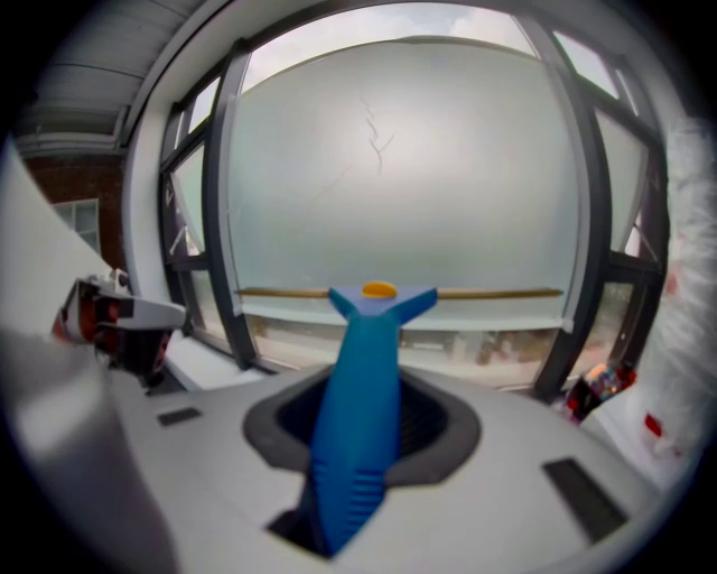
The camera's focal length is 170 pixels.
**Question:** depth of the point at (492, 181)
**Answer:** Approximately 42.6 centimeters.

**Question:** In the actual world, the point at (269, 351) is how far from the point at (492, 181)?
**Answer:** Looks like 145.6 centimeters.

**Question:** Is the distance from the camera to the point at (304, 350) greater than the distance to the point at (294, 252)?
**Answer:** Yes

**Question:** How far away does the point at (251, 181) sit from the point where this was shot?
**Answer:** 64.0 centimeters from the camera.

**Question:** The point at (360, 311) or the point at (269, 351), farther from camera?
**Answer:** Looks like the point at (269, 351).

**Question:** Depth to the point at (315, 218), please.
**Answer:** It's roughly 61.0 centimeters from the lens.

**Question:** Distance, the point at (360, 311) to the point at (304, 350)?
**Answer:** 101.5 centimeters

